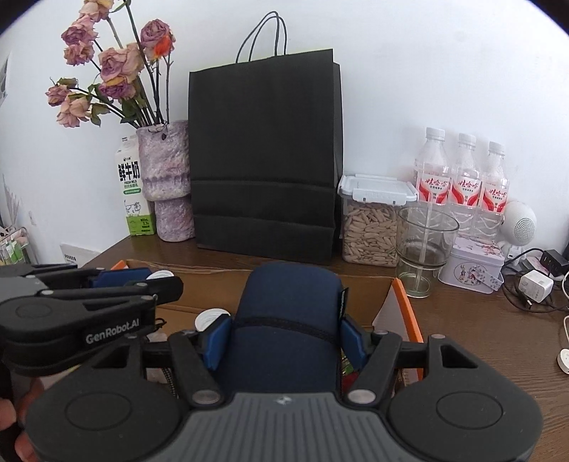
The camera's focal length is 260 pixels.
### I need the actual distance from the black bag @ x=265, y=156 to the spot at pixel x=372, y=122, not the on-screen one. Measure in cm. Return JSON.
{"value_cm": 20.0}

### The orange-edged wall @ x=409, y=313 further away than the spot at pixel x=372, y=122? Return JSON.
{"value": false}

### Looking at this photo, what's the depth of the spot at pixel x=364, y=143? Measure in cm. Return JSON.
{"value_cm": 42.2}

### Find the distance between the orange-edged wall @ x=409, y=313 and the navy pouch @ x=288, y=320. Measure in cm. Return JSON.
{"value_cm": 13.2}

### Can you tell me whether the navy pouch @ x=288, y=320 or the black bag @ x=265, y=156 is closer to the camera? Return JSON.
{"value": "navy pouch"}

